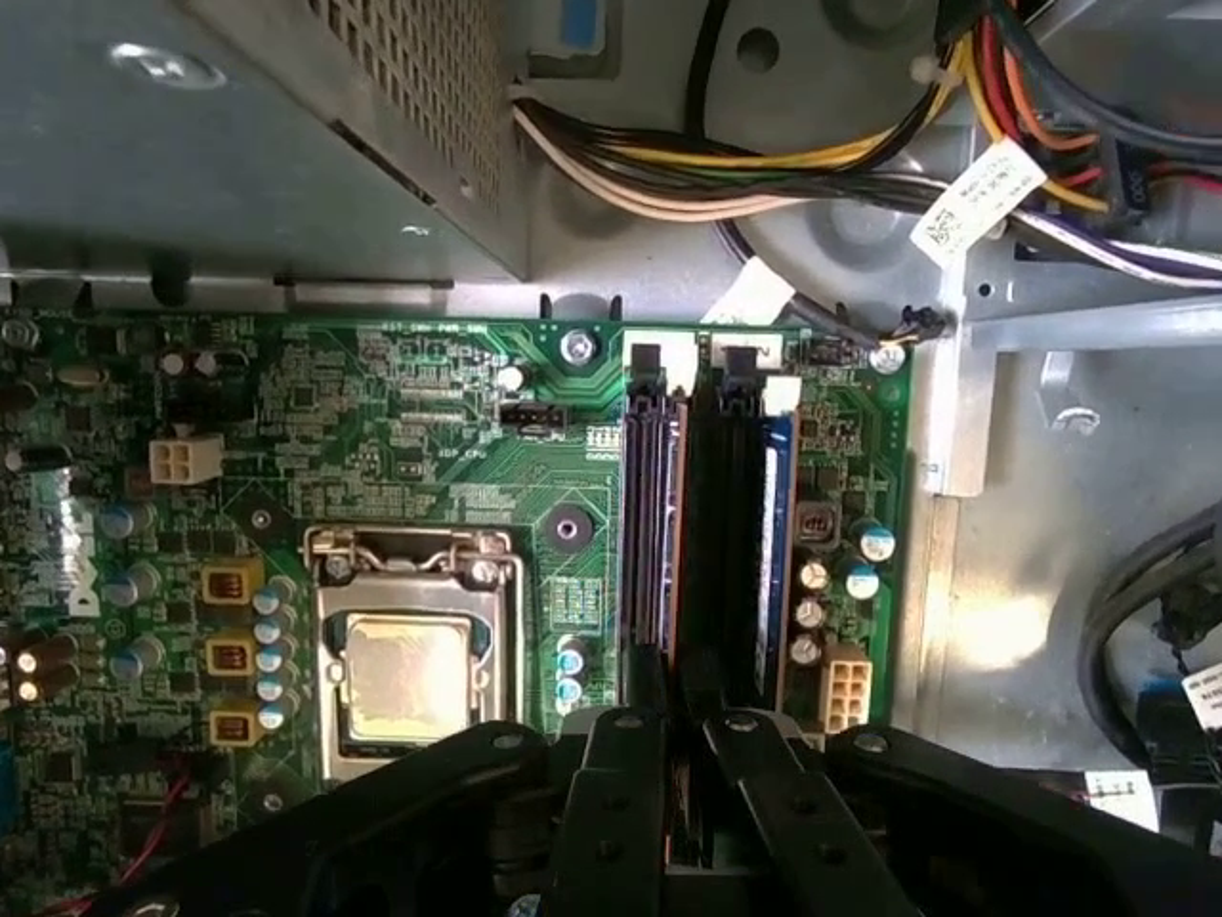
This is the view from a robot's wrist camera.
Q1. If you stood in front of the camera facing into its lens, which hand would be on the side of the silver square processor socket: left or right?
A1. Right

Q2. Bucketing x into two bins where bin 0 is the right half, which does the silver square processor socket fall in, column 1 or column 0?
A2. Column 1

